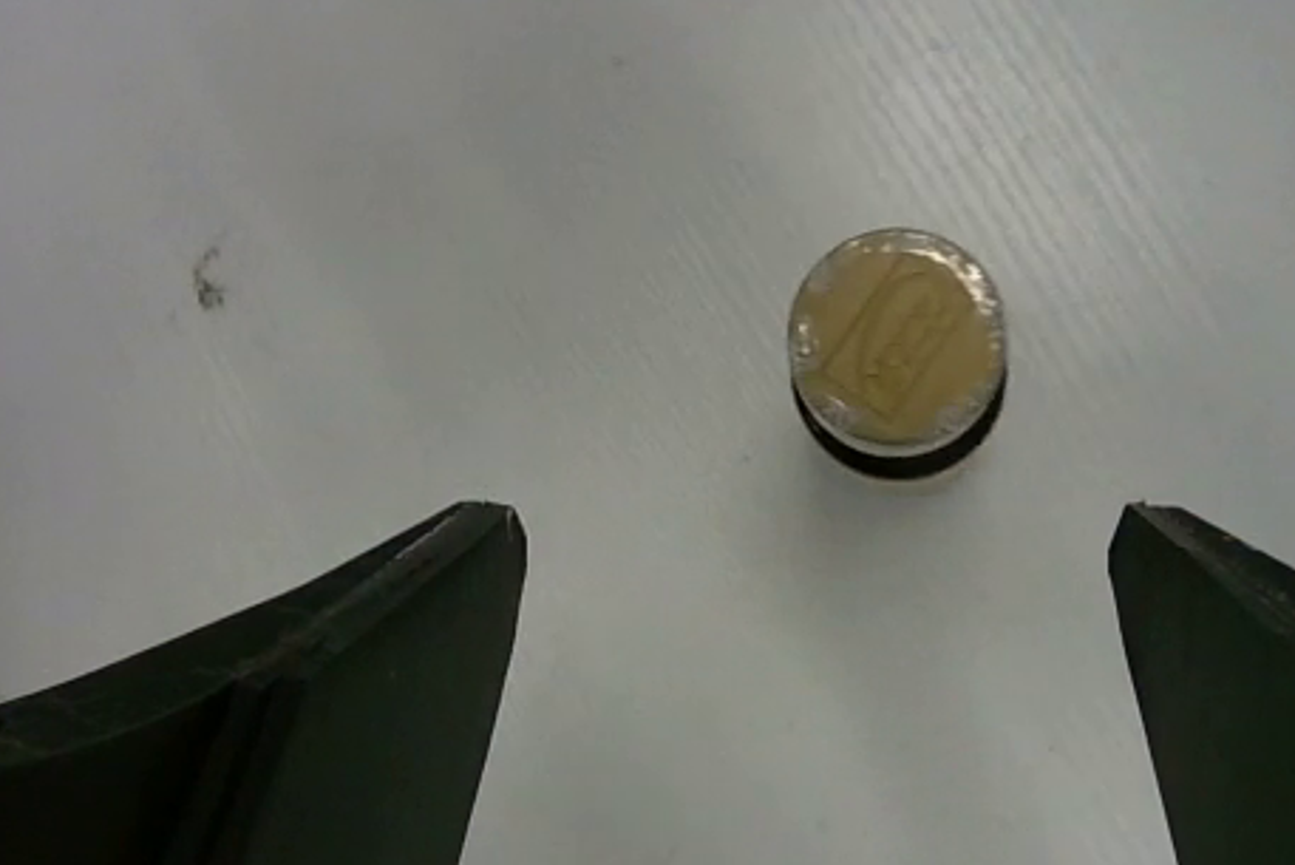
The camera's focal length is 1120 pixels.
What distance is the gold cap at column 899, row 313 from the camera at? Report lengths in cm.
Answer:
13.9 centimeters
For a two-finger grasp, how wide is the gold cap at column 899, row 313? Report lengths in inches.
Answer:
1.1 inches
